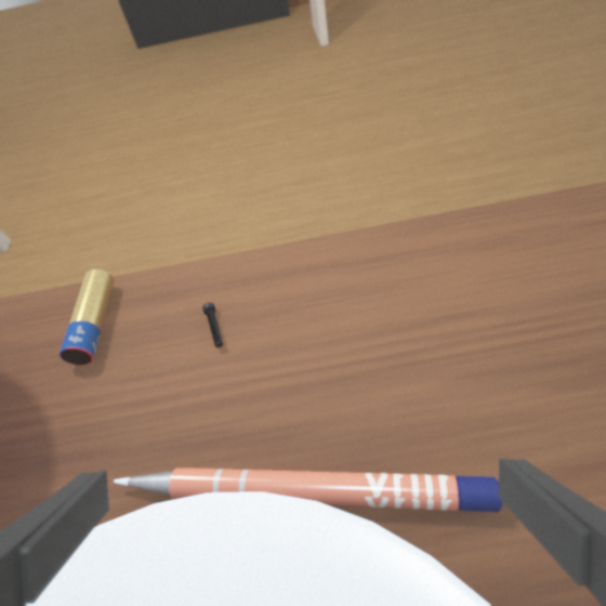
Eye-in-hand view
What's the spatial distance between the spot at <269, 146> and the battery @ <87, 318>?

They're about 61.6 in apart.

What's the spatial distance between the spot at <457, 502> and the spot at <49, 149>?

They're about 87.6 in apart.

What's the spatial distance between the bolt @ <212, 323> and the pen @ <332, 487>?

They're about 3.7 in apart.

What's the spatial distance between the spot at <346, 261> and the spot at <171, 472>?

They're about 5.0 in apart.

What's the spatial distance between the spot at <570, 513> and the spot at <484, 236>?

They're about 6.6 in apart.

Give me the depth of the bolt @ <212, 323>.

8.2 in, roughly.

Which lies at the greater depth: the spot at <346, 261> or the pen @ <332, 487>?

That's the spot at <346, 261>.

Where along the depth axis is the battery @ <87, 318>, counting from the camera?

Close to 8.3 in.

